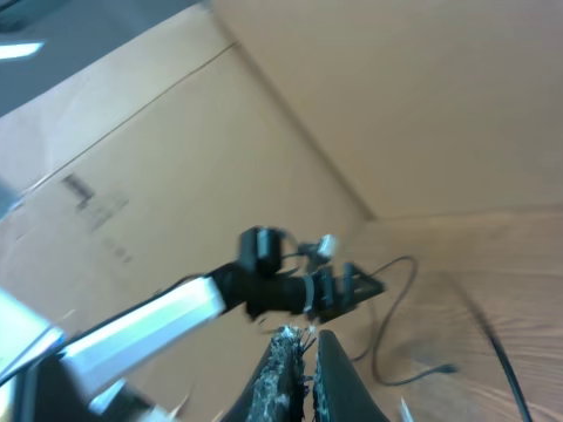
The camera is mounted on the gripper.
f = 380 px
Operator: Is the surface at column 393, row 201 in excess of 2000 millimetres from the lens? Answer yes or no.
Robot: no
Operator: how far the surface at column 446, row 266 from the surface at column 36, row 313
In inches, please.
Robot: 34.7
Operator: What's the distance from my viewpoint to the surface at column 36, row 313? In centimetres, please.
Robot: 85.5
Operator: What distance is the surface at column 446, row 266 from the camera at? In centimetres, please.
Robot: 78.1
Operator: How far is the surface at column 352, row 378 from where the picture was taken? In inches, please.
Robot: 2.7
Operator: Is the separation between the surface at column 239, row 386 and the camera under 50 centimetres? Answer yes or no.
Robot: no
